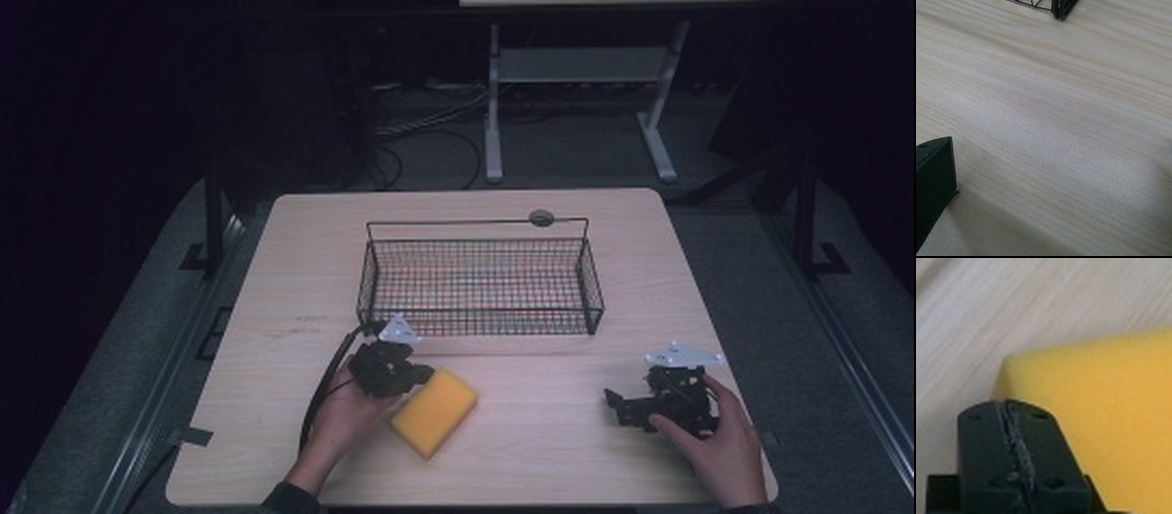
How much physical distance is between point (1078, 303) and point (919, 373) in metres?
0.05

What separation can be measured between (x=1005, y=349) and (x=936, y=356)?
1.9cm

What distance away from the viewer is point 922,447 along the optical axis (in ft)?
0.43

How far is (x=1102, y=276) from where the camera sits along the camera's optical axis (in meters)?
0.17

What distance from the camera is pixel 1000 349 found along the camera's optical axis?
0.482 feet

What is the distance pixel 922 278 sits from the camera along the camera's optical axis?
14.9 cm

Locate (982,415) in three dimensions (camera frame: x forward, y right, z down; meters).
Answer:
(0.100, -0.012, 0.006)

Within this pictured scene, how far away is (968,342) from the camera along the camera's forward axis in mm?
145

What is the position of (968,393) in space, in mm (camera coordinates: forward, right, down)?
(139, -20, 2)

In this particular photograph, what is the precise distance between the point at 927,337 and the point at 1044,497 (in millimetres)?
79

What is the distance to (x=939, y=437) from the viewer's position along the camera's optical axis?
0.13m

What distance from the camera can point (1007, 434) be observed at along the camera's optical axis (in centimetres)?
9.3

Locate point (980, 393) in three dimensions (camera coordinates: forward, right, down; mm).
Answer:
(140, -17, 2)

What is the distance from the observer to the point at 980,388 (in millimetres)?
141

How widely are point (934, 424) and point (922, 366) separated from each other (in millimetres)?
17

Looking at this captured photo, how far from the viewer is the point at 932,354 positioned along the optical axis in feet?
0.46
